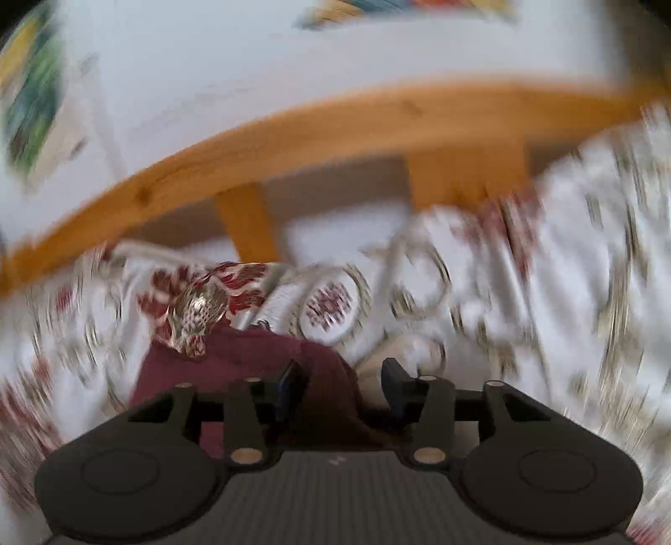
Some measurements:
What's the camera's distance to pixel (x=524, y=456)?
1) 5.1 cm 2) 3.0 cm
1
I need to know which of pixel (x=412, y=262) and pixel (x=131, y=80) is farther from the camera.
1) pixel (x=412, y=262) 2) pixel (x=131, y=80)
2
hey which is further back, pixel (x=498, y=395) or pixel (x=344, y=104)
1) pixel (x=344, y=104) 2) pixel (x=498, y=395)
1
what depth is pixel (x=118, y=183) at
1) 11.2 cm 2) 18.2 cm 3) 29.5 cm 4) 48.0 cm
3
